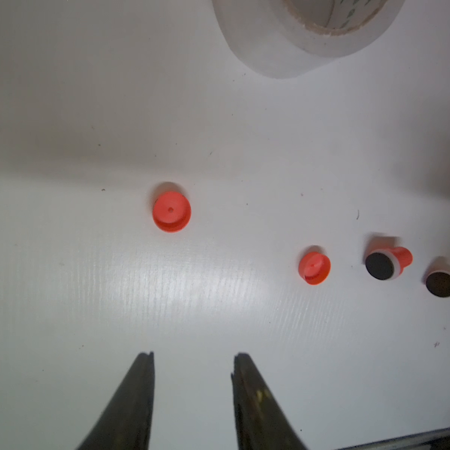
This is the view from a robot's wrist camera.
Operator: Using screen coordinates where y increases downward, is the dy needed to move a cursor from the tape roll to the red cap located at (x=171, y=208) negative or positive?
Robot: positive
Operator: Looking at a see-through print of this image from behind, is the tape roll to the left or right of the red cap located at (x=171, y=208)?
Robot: left
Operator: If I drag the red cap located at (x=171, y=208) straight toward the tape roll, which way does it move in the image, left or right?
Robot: right
